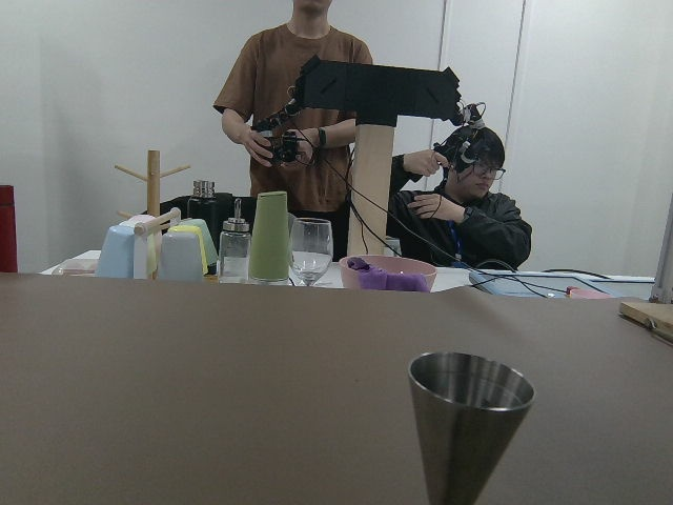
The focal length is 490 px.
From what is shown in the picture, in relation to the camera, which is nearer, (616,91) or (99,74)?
(99,74)

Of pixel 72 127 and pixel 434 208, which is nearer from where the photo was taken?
pixel 434 208

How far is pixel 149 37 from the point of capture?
7.818 ft

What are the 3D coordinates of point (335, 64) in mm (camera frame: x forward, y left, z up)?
(1256, 3, 489)

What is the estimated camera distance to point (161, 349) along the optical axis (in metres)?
0.479

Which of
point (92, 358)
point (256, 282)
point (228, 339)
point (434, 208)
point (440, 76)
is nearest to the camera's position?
point (92, 358)

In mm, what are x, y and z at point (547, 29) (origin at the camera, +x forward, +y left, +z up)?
(2600, -1121, 1202)

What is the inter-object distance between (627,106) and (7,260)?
9.996 feet

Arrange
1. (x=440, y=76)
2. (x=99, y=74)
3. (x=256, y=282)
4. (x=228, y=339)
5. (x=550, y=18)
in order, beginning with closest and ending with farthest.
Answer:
(x=228, y=339) → (x=256, y=282) → (x=440, y=76) → (x=99, y=74) → (x=550, y=18)

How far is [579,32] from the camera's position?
8.613 ft

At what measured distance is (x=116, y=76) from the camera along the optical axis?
7.865 feet

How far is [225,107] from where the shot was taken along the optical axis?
1690mm

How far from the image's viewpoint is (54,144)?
7.925 feet

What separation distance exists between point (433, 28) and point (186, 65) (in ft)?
4.178

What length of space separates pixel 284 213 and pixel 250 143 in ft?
2.377

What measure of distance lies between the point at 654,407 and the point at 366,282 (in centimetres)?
50.4

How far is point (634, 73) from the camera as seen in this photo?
8.886 ft

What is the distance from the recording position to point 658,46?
2693mm

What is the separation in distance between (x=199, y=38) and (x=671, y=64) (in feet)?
8.448

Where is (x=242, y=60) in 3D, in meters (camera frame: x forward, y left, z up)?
(1.684, 0.326, 0.671)

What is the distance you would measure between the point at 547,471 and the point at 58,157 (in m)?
2.676

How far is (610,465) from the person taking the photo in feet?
1.110

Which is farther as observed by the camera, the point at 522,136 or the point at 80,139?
the point at 522,136
